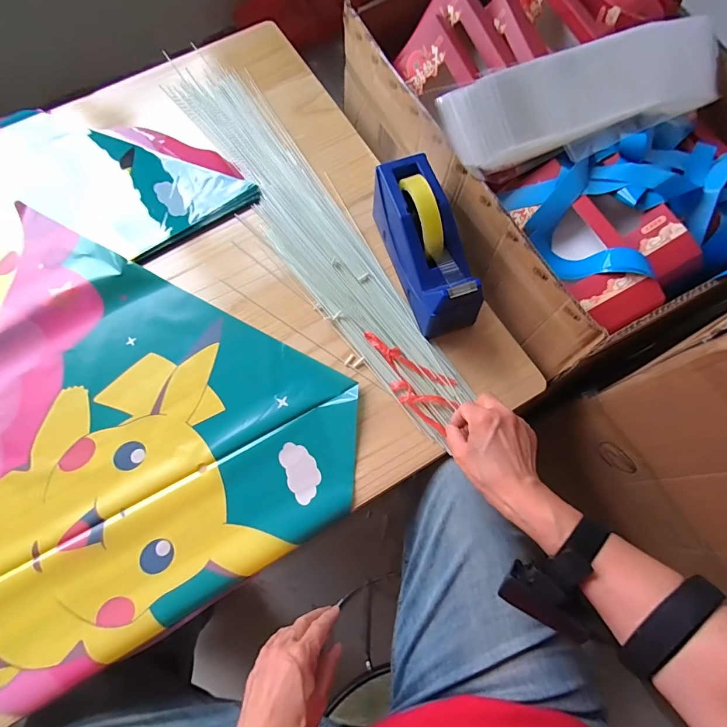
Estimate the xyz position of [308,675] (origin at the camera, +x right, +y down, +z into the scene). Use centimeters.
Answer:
(-4.8, 27.1, 36.3)

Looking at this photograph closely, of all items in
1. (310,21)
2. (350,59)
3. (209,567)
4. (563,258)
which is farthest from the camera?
(310,21)

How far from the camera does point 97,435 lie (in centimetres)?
50.2

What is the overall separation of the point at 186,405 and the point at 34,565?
224mm

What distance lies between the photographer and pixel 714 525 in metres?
0.421

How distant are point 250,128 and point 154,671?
0.774m

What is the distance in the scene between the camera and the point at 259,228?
586 millimetres

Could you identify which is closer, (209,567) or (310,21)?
(209,567)

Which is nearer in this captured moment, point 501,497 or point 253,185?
point 501,497

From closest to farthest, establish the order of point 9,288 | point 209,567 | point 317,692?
point 317,692 < point 209,567 < point 9,288

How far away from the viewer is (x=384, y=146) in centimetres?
64.8

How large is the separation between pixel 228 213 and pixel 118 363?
10.02 inches

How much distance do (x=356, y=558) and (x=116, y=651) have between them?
0.572 m

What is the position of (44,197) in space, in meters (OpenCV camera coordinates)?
(-0.466, -0.242, 0.609)

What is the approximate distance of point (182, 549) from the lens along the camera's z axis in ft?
1.514

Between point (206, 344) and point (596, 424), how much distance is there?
1.652ft

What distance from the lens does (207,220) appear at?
1.960 feet

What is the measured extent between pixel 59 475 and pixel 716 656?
0.622m

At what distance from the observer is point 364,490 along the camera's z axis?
18.71 inches

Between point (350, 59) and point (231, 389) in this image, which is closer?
point (231, 389)

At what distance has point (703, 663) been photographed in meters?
0.272

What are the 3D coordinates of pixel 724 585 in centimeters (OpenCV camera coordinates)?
(38.8, 23.8, 44.7)

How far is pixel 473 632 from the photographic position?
0.415 meters
